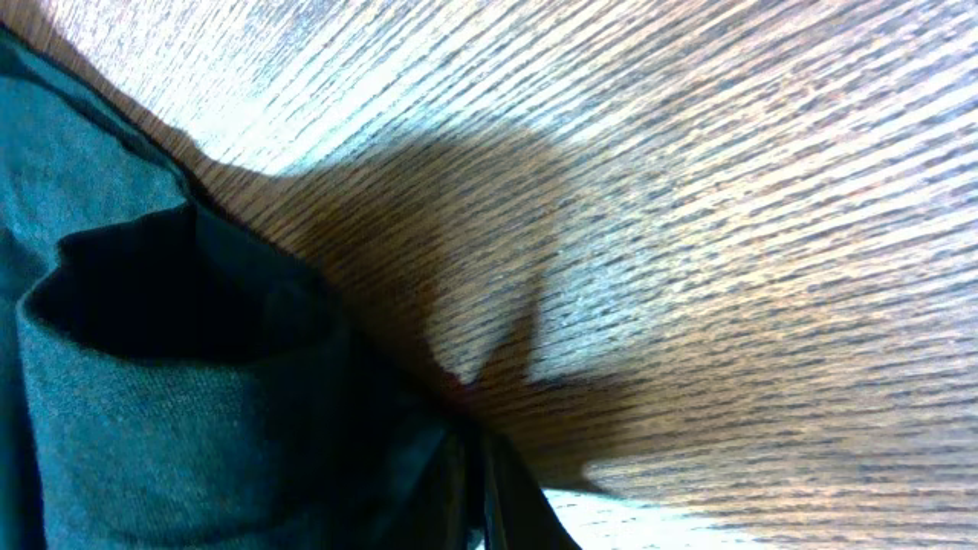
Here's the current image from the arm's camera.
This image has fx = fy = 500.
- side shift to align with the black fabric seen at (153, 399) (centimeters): 4.7 to the left
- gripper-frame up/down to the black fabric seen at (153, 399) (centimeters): 2.6 up
